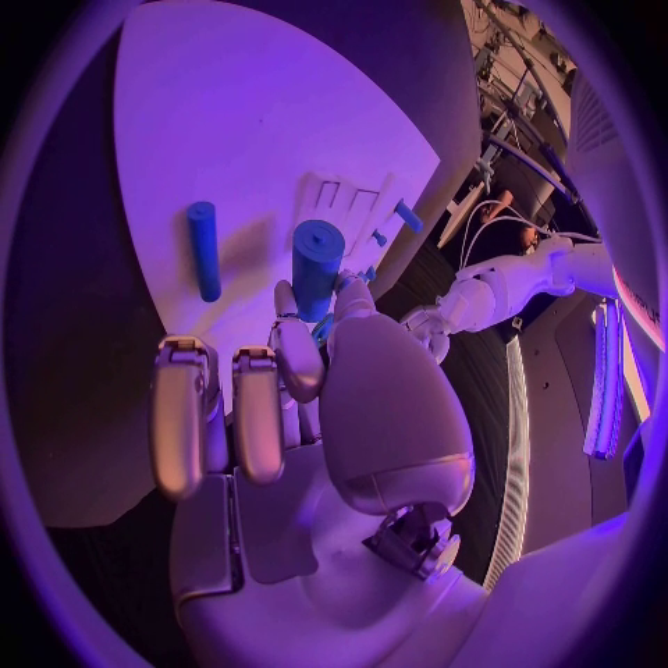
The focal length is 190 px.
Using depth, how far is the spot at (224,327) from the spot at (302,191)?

Roughly 11.9 centimetres

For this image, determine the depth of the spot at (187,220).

Roughly 7.5 centimetres

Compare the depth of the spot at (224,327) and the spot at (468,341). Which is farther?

The spot at (468,341)

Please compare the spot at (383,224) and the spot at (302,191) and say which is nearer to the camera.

The spot at (302,191)

